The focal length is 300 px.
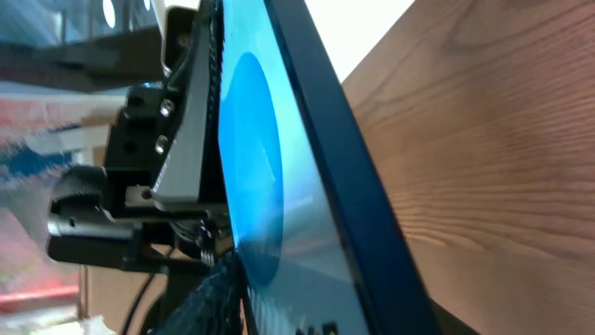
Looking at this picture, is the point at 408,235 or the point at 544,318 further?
the point at 408,235

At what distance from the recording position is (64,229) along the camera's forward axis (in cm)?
19.7

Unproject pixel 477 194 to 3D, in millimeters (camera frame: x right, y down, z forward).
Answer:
(212, 34, 348)

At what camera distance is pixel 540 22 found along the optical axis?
0.273 metres

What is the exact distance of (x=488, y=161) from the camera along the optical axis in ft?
1.087

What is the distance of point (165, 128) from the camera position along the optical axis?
138mm

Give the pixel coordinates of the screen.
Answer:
[280, 187]

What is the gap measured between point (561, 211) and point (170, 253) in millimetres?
333

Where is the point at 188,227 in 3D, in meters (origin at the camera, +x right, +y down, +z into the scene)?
(-0.064, 0.037, 0.180)

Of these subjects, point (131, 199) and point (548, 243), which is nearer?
point (131, 199)

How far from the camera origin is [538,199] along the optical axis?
0.281 metres

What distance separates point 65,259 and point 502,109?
15.92 inches

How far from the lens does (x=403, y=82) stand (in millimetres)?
476

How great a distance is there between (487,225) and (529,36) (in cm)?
19.7

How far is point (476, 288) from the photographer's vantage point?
13.93 inches

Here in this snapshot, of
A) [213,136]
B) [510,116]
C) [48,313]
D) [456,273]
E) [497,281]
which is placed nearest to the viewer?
[213,136]

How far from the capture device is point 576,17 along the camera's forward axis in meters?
0.247

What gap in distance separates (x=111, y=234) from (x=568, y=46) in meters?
0.388
